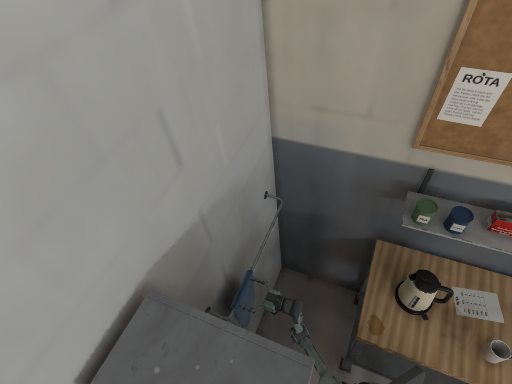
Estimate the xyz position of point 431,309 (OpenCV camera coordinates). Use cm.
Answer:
(90.1, 60.3, 158.8)

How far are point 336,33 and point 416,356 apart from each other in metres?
1.468

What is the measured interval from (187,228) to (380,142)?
3.014 ft

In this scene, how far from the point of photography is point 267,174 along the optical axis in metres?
1.703

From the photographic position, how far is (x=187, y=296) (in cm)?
115.7

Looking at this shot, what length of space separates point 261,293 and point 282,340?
0.434 meters

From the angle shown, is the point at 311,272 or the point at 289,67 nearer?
the point at 289,67

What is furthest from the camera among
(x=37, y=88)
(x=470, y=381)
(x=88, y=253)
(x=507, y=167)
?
(x=470, y=381)

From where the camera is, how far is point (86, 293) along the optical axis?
26.99 inches

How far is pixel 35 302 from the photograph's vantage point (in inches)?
22.60

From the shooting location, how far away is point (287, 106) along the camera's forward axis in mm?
1427

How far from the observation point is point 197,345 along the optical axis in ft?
2.371

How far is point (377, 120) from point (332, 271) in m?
1.489

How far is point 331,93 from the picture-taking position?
128.8 cm

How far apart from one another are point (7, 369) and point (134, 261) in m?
0.319

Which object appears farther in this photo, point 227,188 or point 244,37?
point 227,188

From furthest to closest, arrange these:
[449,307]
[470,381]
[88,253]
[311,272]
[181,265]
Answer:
1. [311,272]
2. [449,307]
3. [470,381]
4. [181,265]
5. [88,253]

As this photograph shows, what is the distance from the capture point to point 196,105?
0.902 m

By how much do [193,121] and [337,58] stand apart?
63.1 centimetres

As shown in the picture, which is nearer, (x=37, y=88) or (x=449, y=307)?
(x=37, y=88)

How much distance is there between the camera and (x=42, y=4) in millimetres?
462

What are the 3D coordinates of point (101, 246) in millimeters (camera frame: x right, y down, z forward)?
(-346, 122, 693)

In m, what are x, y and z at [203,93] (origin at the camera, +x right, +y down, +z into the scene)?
(-0.156, -0.293, 0.921)
